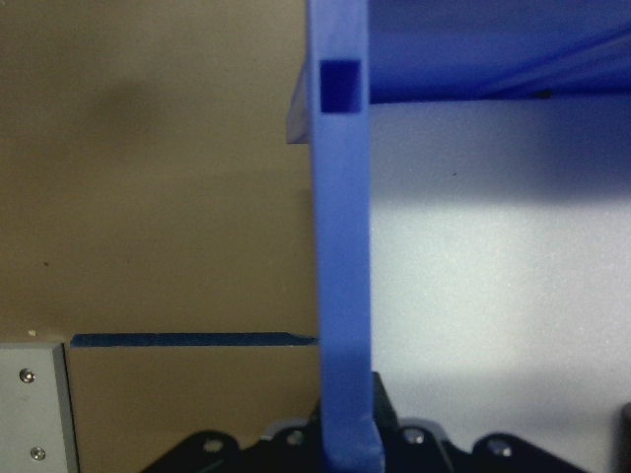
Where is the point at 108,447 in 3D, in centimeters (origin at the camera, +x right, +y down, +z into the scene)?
(-15.7, 15.8, 33.8)

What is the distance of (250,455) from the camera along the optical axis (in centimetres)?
11.0

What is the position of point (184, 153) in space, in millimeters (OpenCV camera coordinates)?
(-90, -55, 303)

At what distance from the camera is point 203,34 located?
0.958 ft

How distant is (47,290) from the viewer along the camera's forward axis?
0.318 meters

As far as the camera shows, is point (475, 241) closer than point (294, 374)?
Yes

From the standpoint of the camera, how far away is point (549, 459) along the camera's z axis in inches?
4.08

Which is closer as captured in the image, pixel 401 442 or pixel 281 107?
pixel 401 442

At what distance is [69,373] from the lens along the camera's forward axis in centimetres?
32.8

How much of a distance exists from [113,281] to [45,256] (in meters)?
0.049

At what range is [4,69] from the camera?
295mm

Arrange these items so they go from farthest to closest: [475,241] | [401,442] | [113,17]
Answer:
1. [113,17]
2. [475,241]
3. [401,442]

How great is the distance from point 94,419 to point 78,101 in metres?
0.226

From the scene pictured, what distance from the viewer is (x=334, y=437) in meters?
0.103

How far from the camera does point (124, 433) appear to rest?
1.103 ft

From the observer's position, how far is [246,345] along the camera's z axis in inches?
12.84

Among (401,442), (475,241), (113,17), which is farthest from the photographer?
(113,17)

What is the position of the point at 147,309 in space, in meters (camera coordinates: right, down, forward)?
(-0.121, 0.052, 0.321)

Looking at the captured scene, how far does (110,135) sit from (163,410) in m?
0.199

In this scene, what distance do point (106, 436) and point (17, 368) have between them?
0.080 m

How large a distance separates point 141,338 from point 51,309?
2.57 inches
